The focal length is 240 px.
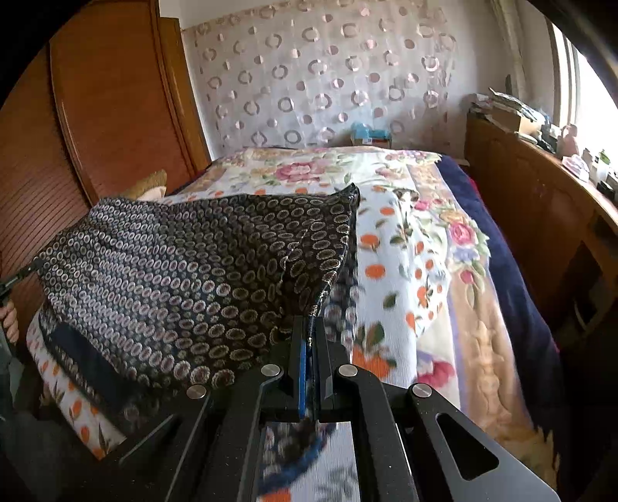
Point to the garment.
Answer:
(201, 270)

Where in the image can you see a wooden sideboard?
(541,216)

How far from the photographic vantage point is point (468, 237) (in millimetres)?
638

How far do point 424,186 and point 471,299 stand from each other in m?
0.58

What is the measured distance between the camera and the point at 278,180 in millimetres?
1075

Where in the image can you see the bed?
(425, 247)

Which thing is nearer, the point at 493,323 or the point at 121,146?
the point at 493,323

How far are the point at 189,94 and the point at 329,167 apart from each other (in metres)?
1.68

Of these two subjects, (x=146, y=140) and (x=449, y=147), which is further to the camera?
(x=449, y=147)

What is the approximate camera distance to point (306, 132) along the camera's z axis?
184.4cm

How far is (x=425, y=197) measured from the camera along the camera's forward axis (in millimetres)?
830

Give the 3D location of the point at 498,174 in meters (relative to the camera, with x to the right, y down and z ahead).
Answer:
(1.270, -0.607, 1.151)

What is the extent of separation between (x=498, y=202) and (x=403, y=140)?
94.6cm

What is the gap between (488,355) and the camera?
0.38 meters

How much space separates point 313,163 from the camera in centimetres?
117.4

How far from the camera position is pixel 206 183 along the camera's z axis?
1147mm

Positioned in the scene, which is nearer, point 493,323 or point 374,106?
point 493,323

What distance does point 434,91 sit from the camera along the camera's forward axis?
1358 millimetres

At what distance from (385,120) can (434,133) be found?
0.43 m

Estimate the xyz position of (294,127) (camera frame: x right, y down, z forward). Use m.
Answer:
(-0.102, -1.180, 1.827)
